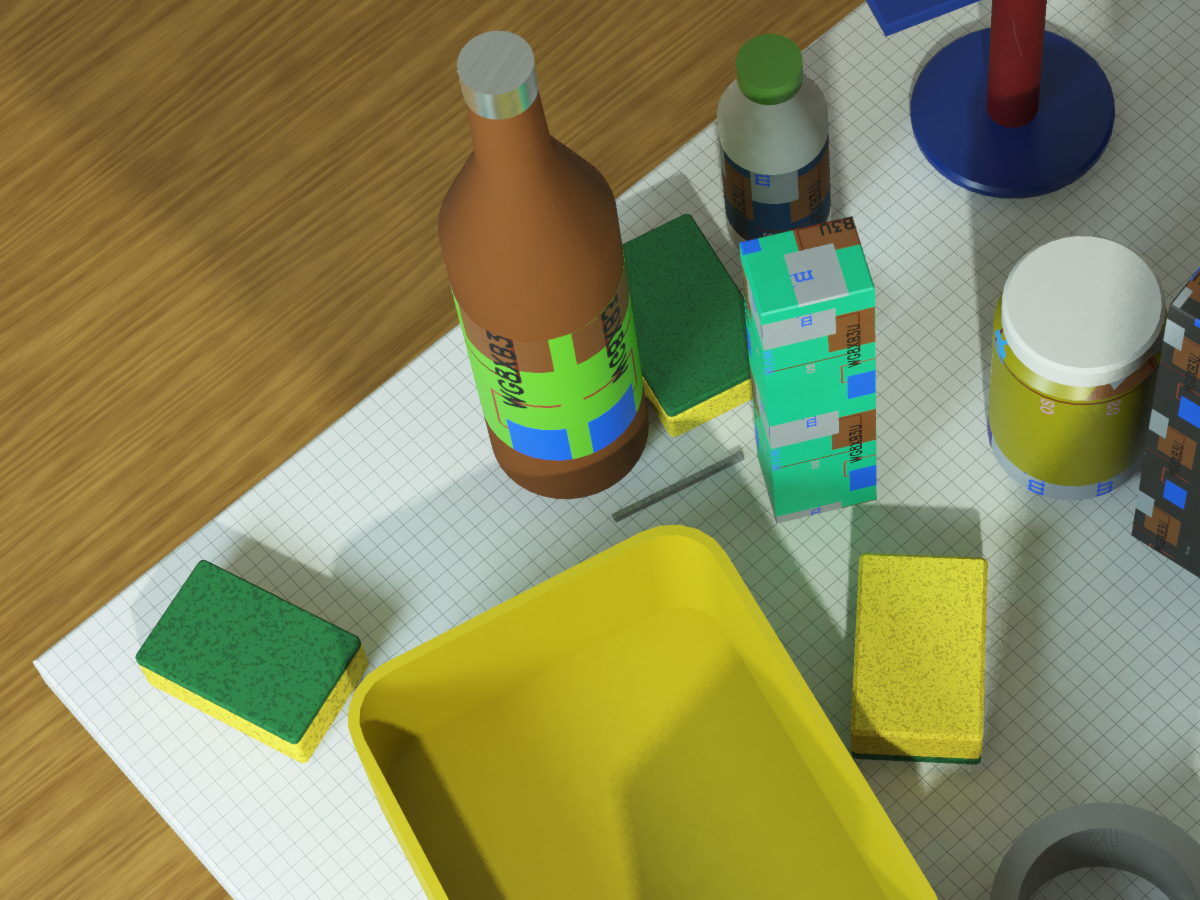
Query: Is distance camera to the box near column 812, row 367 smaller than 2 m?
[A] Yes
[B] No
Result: A
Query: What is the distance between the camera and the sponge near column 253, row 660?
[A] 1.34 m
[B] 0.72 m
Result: A
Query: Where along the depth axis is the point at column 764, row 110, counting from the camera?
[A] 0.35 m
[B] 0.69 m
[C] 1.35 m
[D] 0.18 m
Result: C
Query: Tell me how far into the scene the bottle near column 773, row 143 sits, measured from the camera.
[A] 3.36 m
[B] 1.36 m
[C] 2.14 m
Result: B
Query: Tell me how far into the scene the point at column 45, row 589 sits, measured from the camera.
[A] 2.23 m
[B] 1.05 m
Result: A
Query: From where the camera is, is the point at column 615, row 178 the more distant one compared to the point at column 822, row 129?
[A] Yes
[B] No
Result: A
